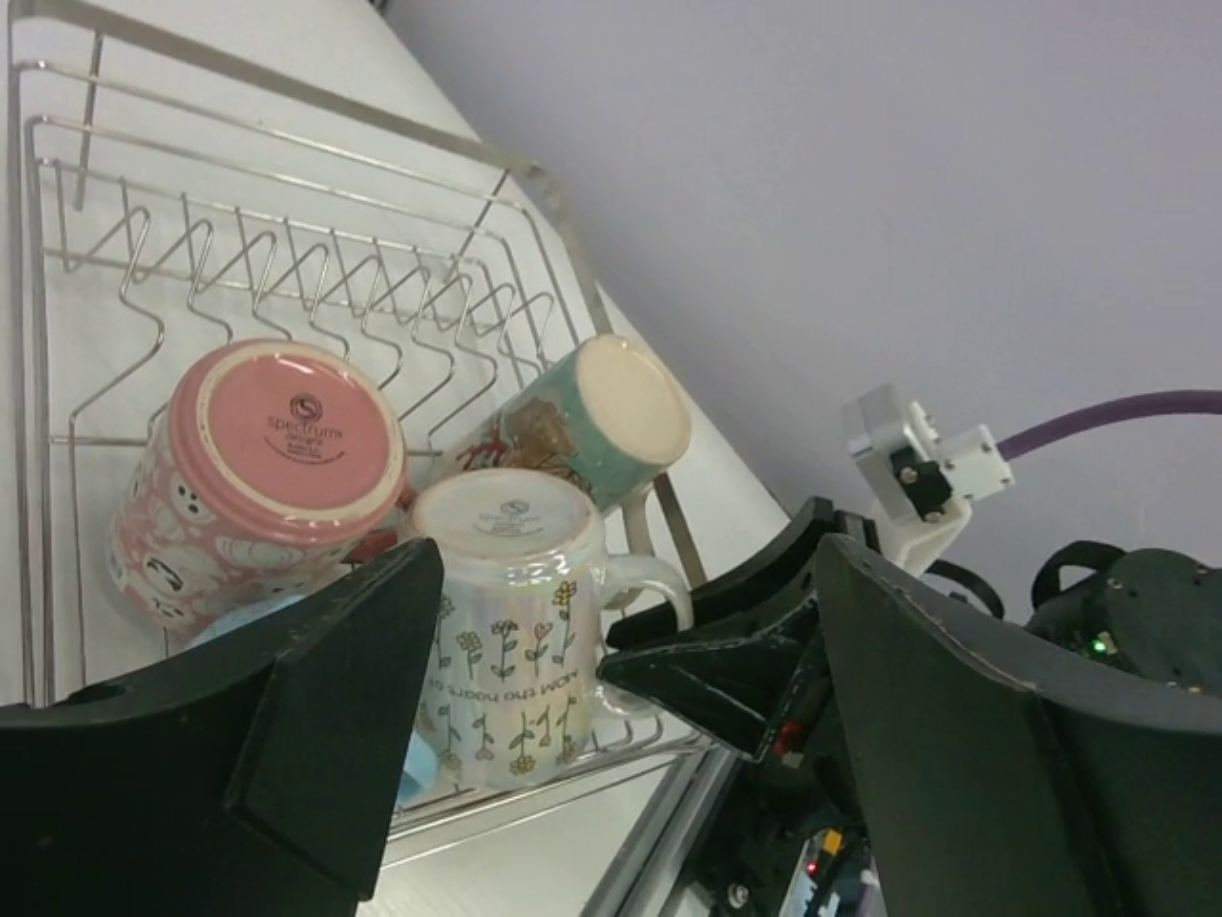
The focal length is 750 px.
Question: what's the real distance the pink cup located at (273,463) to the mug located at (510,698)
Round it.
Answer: 13 centimeters.

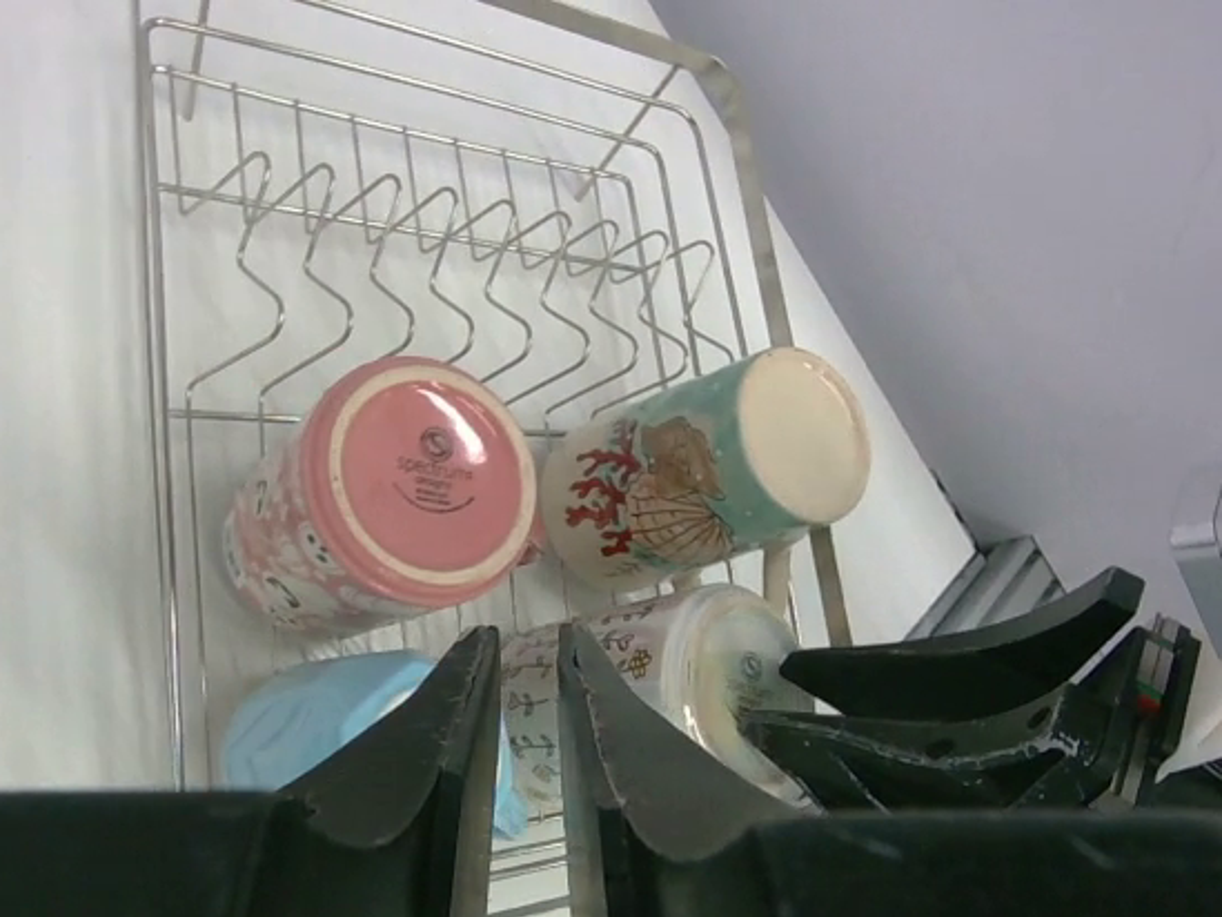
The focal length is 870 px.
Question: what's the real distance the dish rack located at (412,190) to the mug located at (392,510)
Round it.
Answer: 27 centimeters.

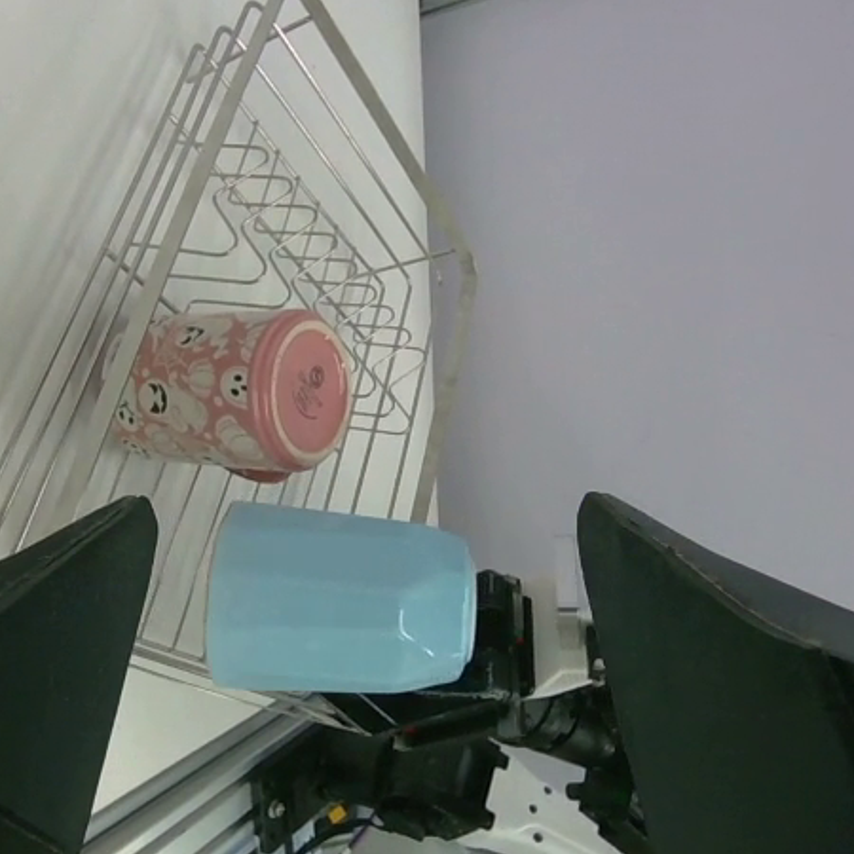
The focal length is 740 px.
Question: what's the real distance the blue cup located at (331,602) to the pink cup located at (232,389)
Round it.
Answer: 12 centimeters.

